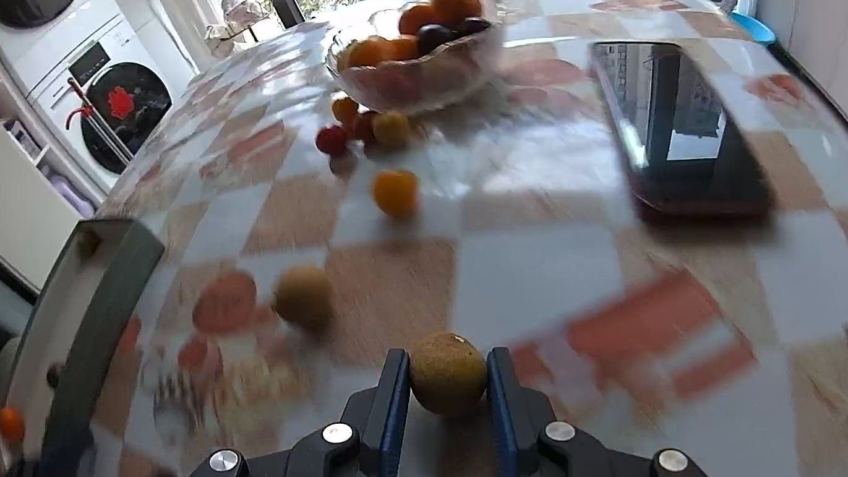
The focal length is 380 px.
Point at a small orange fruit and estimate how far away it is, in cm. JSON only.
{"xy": [395, 191], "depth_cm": 17.1}
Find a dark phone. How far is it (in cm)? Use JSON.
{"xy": [678, 125], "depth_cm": 16.2}
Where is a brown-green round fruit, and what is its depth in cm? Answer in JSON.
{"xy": [448, 372], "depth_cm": 10.7}
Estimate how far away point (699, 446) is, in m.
0.095
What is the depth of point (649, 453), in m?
0.100
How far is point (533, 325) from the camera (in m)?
0.136
